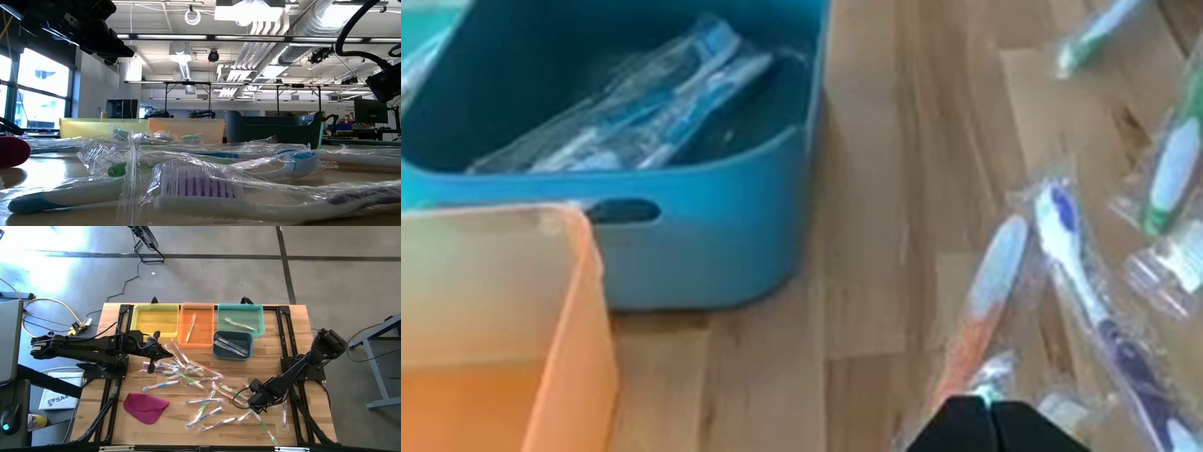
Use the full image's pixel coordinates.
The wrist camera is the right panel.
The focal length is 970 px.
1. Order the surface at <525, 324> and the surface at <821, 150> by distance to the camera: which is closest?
surface at <525, 324>
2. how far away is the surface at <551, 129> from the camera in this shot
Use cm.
40
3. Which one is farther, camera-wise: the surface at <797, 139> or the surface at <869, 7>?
surface at <869, 7>
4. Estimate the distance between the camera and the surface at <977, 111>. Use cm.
45
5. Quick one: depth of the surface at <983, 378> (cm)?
33
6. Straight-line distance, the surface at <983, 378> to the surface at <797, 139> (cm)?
10
